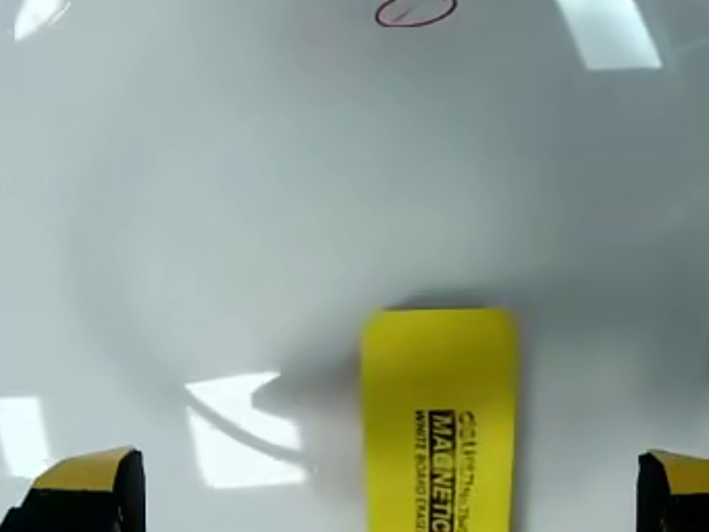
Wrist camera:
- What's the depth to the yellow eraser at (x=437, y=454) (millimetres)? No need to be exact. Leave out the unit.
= 129
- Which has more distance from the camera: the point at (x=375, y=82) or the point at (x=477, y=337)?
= point at (x=375, y=82)
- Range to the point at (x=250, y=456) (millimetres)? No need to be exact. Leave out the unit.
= 163
